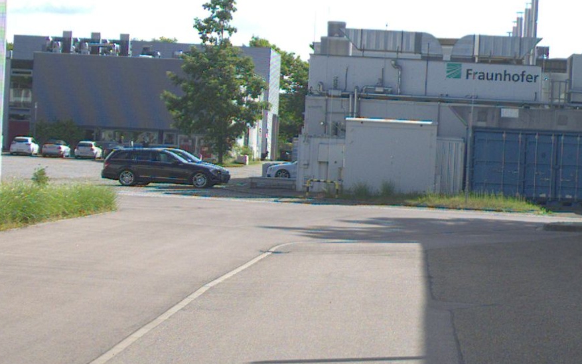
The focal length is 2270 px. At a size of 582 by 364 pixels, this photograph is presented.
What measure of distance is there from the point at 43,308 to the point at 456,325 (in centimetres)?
386

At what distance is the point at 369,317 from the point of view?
21.7 metres

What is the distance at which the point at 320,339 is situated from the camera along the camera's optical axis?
19.2 m

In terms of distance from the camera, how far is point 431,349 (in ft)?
59.6

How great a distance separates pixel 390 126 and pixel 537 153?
16.8 ft

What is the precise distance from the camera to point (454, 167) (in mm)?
79722

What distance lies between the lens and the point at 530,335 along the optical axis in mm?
19787

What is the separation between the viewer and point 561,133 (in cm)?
7728

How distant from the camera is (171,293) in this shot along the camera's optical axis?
24.2 meters

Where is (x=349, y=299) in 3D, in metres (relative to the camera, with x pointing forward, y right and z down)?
(24.01, 0.61, 1.23)

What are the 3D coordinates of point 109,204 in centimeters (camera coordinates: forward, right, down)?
(4612, -365, 45)

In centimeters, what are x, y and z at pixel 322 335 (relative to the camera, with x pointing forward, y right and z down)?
(1956, 27, 131)

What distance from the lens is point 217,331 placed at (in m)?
20.0

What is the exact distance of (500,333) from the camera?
20.0m
